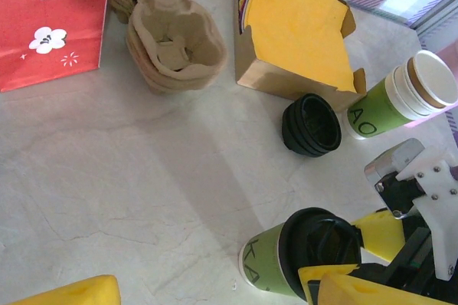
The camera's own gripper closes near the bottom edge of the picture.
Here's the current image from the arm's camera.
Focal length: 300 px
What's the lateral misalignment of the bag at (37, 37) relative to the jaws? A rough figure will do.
17 cm to the left.
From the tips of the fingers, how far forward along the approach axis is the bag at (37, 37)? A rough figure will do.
24 cm.
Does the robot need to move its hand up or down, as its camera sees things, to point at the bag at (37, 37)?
Up.
